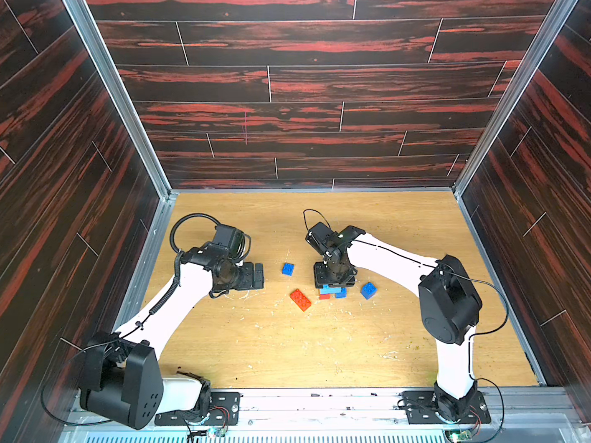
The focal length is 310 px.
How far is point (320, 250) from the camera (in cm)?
75.6
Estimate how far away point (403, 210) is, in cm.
116.4
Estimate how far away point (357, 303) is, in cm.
93.1
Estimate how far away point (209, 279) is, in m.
0.57
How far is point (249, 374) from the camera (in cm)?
80.7
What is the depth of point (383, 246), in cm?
60.7
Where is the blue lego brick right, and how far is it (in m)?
(368, 291), 0.917 m
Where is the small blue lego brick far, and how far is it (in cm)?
(287, 269), 98.0 cm
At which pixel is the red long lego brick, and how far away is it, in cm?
(299, 298), 92.2 cm
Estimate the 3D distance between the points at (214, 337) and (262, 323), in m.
0.14
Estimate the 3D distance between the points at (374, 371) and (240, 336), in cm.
38.0
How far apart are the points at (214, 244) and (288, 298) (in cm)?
36.4
